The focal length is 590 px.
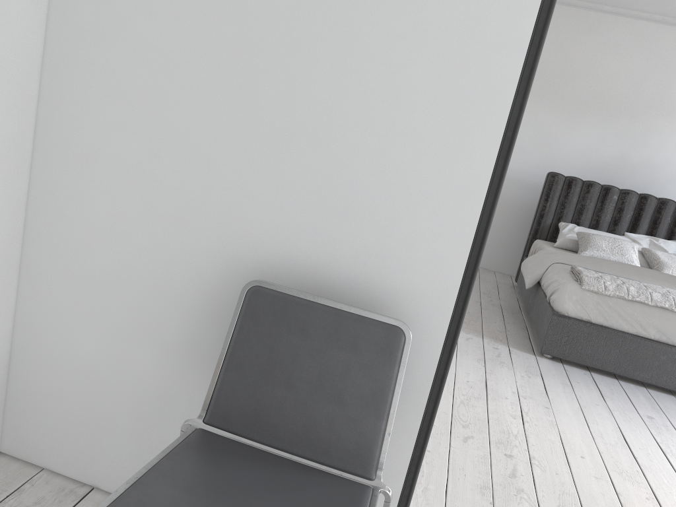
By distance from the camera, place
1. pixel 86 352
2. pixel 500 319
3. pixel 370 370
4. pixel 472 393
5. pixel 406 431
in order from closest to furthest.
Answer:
pixel 370 370 → pixel 406 431 → pixel 86 352 → pixel 472 393 → pixel 500 319

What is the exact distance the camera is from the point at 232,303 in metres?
1.54

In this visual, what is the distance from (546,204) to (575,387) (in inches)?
100

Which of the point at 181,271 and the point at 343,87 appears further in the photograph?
the point at 181,271

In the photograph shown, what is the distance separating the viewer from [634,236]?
543cm

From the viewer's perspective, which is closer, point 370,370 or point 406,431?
point 370,370

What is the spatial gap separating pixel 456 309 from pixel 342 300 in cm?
36

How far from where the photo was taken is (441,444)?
245 cm

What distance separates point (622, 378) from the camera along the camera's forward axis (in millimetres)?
3807

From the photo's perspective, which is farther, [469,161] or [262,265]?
[262,265]

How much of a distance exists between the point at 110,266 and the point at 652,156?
568cm

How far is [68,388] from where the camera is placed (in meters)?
1.70

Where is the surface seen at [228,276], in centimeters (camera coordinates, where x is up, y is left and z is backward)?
(-6, 29, -153)

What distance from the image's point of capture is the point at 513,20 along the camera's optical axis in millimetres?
1279

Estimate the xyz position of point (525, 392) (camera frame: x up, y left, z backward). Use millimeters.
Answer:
(-773, -1025, -3208)

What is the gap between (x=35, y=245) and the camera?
1.65m

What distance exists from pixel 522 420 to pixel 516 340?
1259 mm

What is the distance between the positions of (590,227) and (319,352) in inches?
192

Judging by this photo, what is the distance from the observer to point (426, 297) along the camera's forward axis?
4.68 ft

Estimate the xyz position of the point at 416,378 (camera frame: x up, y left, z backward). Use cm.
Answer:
(-32, -20, -147)

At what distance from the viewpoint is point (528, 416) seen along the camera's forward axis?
2908 millimetres

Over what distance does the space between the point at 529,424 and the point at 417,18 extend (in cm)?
216

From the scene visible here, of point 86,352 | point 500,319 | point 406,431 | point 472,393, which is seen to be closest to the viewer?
point 406,431
